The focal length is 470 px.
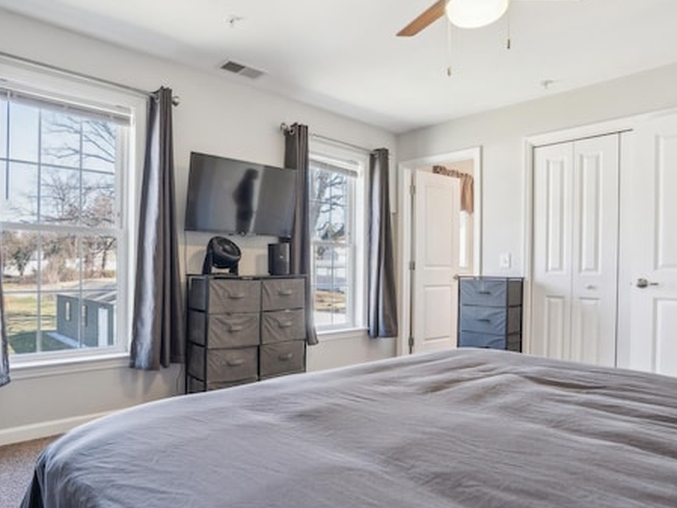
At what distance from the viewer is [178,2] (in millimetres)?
2685

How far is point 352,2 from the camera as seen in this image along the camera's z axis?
2764mm

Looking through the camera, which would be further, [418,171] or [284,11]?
[418,171]

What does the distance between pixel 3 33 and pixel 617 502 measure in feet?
11.2

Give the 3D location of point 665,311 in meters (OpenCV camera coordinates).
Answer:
(2.21, 0.40, 3.41)

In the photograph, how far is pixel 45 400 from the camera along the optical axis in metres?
2.67

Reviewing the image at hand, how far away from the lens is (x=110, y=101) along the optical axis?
9.94 feet

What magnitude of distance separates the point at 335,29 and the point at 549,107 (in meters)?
2.18

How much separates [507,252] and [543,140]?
100 cm

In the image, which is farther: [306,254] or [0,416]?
[306,254]

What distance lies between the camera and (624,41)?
335 centimetres

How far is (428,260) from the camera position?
5.19 metres

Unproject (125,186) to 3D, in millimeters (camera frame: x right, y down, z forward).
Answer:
(-1481, -470, 3142)

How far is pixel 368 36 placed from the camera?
10.4 ft

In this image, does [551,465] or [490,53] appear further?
[490,53]

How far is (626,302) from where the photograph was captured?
12.5 ft

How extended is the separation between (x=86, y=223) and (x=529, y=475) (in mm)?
2962

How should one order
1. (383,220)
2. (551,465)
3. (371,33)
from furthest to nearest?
(383,220) > (371,33) > (551,465)

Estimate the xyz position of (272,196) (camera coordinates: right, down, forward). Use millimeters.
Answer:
(-550, -461, 3790)

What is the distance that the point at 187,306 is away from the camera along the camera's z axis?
3273 mm

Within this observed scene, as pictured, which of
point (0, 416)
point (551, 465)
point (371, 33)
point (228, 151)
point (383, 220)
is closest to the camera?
point (551, 465)

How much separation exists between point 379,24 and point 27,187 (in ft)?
7.86

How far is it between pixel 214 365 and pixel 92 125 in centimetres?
180
